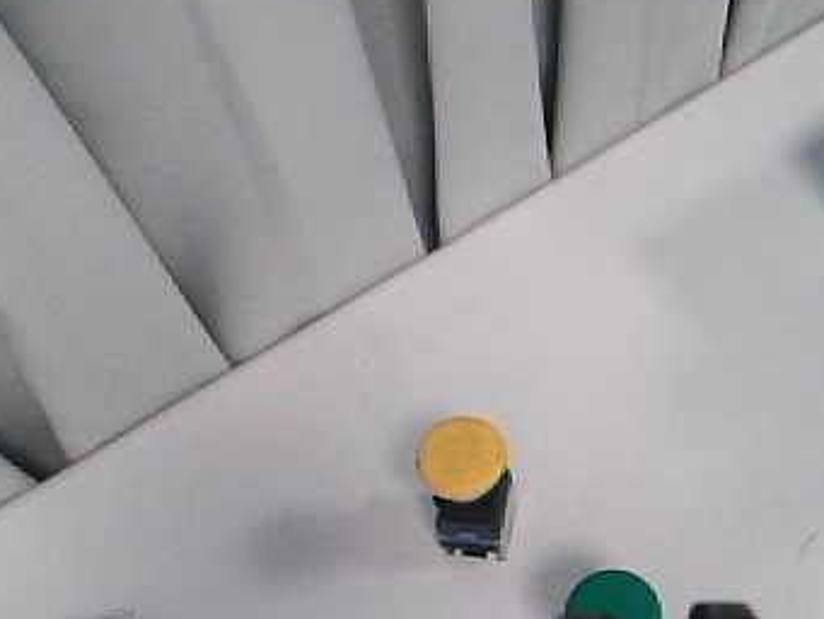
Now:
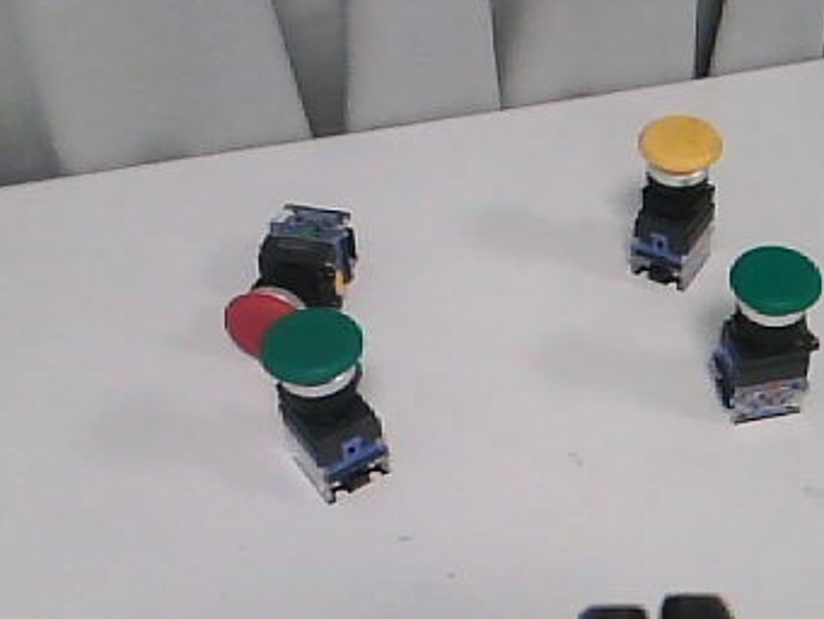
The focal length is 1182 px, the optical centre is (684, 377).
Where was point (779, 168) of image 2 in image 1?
[551, 353]
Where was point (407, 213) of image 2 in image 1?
[178, 559]
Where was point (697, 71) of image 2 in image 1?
[427, 243]
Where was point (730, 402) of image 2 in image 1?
out of view
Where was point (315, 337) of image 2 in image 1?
out of view
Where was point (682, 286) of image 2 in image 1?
[502, 556]
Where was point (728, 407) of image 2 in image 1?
out of view
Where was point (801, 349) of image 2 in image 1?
out of view
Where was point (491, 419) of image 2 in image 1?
out of view
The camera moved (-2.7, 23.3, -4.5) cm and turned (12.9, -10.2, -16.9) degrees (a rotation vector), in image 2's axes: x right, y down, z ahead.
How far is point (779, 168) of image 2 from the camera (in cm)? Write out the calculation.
In image 1: (551, 353)
Lens distortion: small
Without the rotation = (551, 353) rotated by (-12.9, 10.2, 16.9) degrees = (733, 612)
Shift in y = 612 - 168 = 444 px
Pixels from centre = 612 - 377 = 235 px
Depth = (focal length * move down - pixels from centre * move ahead) / shift = (1182 * 23.3 - 235 * (-4.5)) / 444 = (27540.6 - (-1057.5)) / 444 = 28598.1 / 444 = 64.4 cm
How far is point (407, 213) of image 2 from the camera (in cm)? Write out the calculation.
In image 1: (178, 559)
Lens distortion: small
Without the rotation = (178, 559) rotated by (-12.9, 10.2, 16.9) degrees = (324, 695)
Shift in y = 695 - 213 = 482 px
Pixels from centre = 695 - 377 = 318 px
Depth = (focal length * move down - pixels from centre * move ahead) / shift = (1182 * 23.3 - 318 * (-4.5)) / 482 = (27540.6 - (-1431)) / 482 = 28971.6 / 482 = 60.1 cm
